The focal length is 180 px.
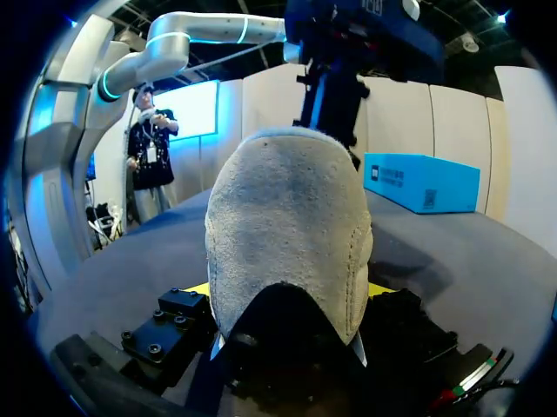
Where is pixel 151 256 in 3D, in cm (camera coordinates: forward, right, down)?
(19.9, -19.6, 6.1)

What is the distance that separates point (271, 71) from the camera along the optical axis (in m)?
1.492

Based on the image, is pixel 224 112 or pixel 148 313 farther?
pixel 224 112

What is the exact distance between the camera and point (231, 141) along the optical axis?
1835 mm

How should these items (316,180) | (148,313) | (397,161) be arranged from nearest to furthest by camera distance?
(316,180) < (148,313) < (397,161)

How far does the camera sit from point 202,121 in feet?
5.378

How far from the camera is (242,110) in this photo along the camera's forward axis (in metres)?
1.763

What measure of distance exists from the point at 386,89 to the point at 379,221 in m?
2.016

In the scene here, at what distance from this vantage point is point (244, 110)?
68.89 inches

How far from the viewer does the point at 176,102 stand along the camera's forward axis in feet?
4.946

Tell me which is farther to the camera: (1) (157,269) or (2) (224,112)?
(2) (224,112)

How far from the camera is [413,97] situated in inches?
54.05

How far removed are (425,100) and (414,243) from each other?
2152 mm

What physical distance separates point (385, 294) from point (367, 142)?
6.647 feet

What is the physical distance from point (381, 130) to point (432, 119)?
2.234 feet

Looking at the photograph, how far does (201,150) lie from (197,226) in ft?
5.986

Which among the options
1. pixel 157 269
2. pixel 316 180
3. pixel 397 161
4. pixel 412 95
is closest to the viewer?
pixel 316 180

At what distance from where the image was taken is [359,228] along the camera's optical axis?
0.061m

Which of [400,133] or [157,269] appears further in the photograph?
[400,133]

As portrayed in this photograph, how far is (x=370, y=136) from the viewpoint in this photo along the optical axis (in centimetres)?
174.2

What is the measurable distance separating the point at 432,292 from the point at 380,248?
10.3 cm

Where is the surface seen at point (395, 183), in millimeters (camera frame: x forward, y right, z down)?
(453, 297, -85)

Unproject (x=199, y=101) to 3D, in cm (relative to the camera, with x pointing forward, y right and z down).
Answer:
(155.8, -99.9, -124.4)
